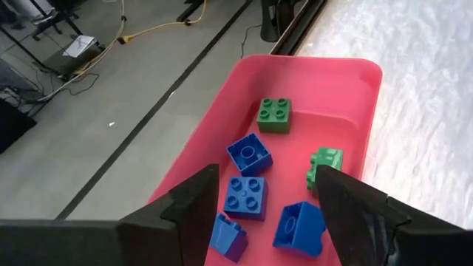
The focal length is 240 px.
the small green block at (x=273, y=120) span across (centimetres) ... 3.2
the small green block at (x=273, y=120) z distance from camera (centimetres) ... 24.2
